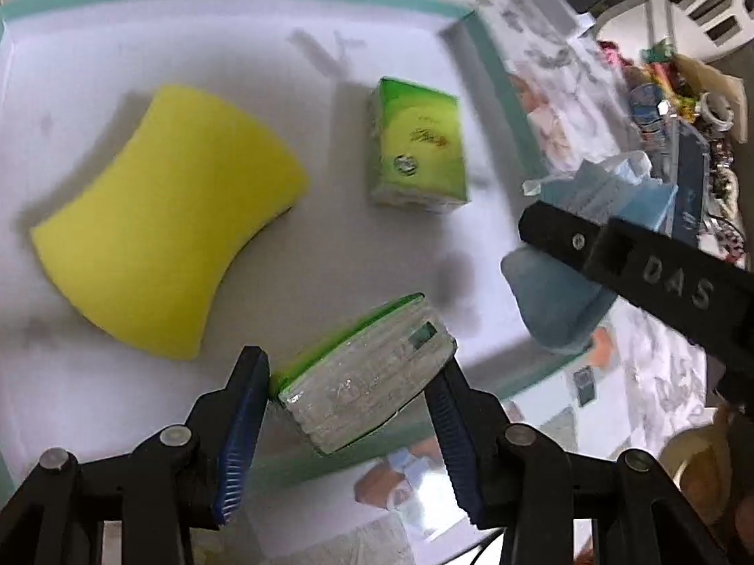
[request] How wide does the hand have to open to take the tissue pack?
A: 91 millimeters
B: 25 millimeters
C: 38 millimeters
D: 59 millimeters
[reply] B
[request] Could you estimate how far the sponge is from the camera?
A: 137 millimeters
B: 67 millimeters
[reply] A
